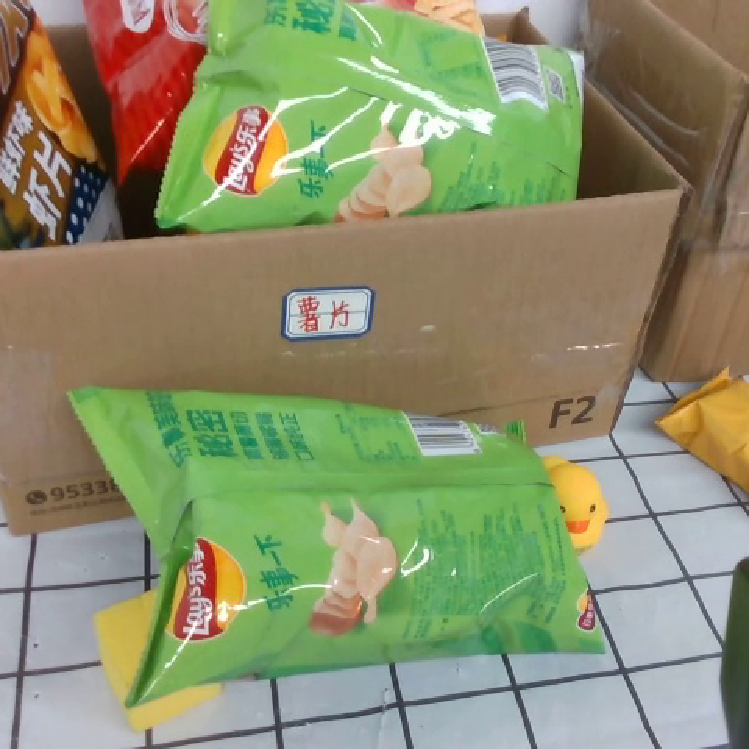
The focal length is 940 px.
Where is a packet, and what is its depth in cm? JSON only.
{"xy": [331, 534], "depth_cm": 34.2}
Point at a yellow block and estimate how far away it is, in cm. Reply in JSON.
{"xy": [122, 624], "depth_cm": 35.9}
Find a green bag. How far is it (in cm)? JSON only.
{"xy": [334, 110], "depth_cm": 36.4}
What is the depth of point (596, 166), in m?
0.487
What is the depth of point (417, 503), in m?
0.367
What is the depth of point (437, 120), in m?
0.384
